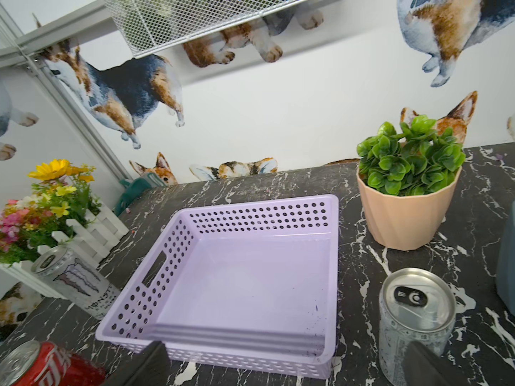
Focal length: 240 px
Is the red can seen at (x=39, y=370) to your left, gripper-wise? Answer: Yes.
Quick check: fingertips to the lilac basket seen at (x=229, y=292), along the approach axis, how far, in meters? Roughly is fine. Tell me briefly. Answer: 0.27 m in the pointing direction.
How much does the wrist need to advance for the fingertips to be even with the white can seen at (x=416, y=296), in meters? Roughly is fine. Tell me briefly. Answer: 0.09 m from the fingertips.
Before grasping the lilac basket, should you move the gripper right? Answer: No.
Measure how far the red can seen at (x=39, y=370) sits above or below the gripper's centerline in the wrist view. [meters] Roughly is fine. Tell me briefly. Answer: Just 0.21 m down.
